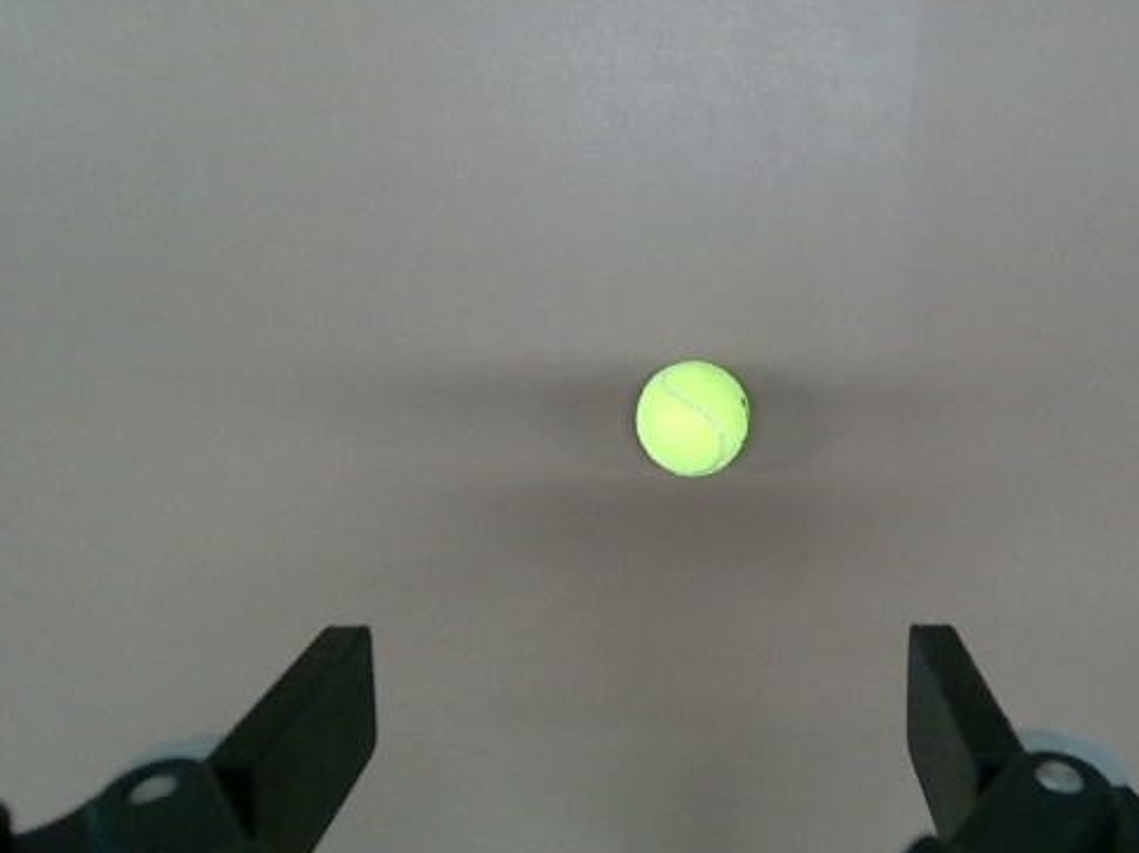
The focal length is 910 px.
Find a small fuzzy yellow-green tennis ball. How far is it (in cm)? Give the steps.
Position in the image: (690, 408)
Endpoints: (692, 362), (692, 476)
Size in pixels = 476 - 362 = 114 px
Real size: about 6.2 cm
Distance = focal length * real size / size in pixels = 910 * 6.2 / 114 = 49.5 cm
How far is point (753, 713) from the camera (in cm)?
59.3
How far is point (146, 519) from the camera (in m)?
0.576
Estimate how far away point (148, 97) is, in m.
0.536
